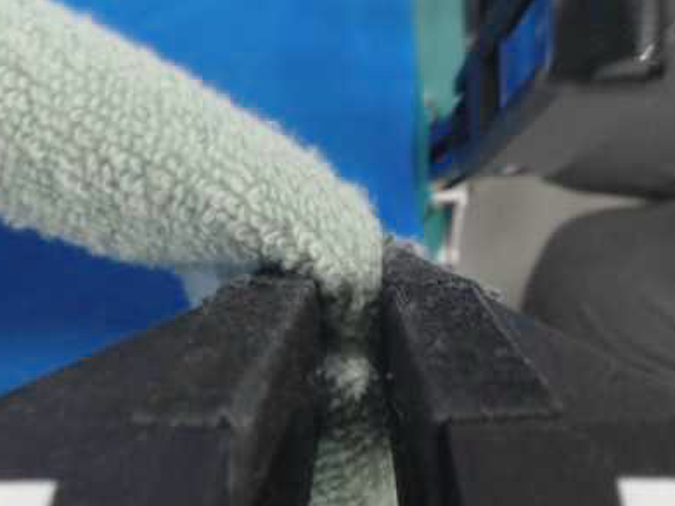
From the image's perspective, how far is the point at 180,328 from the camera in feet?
0.401

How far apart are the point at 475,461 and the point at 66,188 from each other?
7.0 centimetres

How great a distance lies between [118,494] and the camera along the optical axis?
90 millimetres

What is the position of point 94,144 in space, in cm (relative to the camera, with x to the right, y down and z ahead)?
(-3.0, -1.3, 13.7)

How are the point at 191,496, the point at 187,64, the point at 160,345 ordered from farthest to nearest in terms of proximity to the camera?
1. the point at 187,64
2. the point at 160,345
3. the point at 191,496

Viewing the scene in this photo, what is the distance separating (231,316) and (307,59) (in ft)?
1.146

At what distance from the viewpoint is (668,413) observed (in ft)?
0.328

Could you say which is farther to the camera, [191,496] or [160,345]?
[160,345]

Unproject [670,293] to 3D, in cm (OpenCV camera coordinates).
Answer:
(20.3, 2.5, 66.8)

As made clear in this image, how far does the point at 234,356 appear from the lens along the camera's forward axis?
0.114 m

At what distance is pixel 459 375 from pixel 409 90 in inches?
14.57

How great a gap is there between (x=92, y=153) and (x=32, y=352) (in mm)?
318

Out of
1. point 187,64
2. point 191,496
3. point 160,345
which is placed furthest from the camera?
point 187,64

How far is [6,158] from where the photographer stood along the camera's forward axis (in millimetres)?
137

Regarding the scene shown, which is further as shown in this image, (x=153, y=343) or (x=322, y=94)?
(x=322, y=94)

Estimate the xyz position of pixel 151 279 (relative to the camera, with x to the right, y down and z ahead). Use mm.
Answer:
(-75, 11, 447)

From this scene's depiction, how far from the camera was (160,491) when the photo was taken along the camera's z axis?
0.299ft

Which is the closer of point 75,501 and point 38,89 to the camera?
point 75,501

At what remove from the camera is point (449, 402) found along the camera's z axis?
10.1 centimetres

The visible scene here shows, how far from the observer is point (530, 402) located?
0.332ft

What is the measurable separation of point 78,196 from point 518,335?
0.190ft

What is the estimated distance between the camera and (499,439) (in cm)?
9.6

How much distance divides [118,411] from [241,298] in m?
0.037
